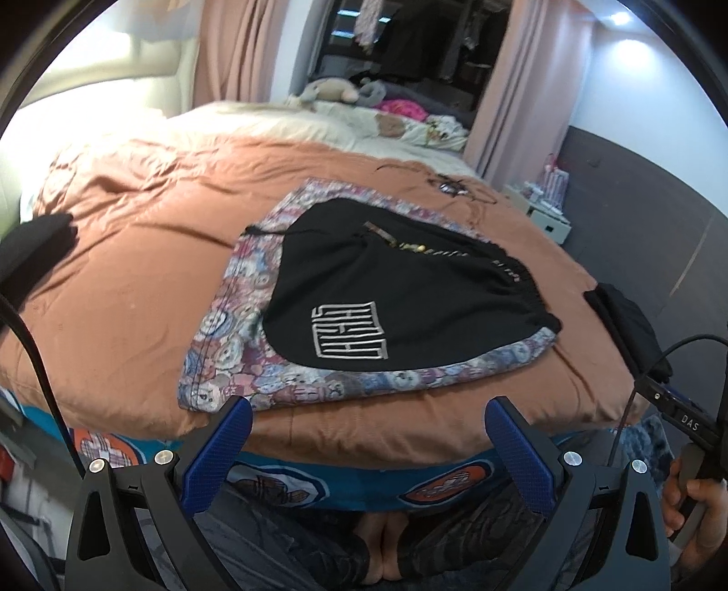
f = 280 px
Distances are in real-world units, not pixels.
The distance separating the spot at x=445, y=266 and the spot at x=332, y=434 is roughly 30.7 centimetres.
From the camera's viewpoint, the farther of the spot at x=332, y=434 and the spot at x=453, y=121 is the spot at x=453, y=121.
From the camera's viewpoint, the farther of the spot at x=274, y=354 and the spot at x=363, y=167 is the spot at x=363, y=167.
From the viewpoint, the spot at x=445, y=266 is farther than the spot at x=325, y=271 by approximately 7.4 centimetres.
